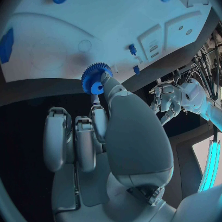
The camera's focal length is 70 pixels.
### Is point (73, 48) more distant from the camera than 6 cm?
Yes.

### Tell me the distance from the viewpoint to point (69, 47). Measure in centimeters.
8.8 cm.

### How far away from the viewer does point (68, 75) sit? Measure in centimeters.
14.9 cm.

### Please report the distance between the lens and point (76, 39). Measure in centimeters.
8.1 cm.

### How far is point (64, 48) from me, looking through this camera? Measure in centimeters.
8.5 cm.

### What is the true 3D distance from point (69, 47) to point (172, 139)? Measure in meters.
3.341 m.

